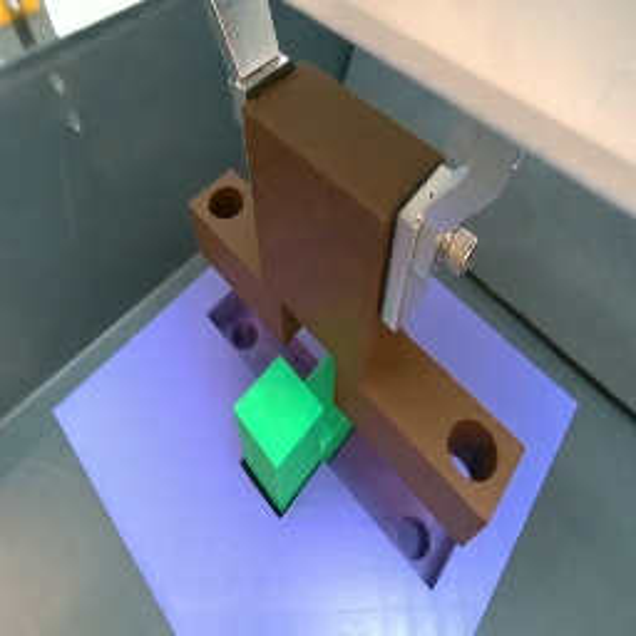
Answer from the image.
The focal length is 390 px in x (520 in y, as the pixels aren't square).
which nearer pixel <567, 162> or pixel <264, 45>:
Pixel <567, 162>
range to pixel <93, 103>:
0.247 meters
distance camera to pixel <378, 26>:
0.079 meters
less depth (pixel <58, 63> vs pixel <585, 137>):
Pixel <585, 137>
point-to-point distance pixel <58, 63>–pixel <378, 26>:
0.234 meters
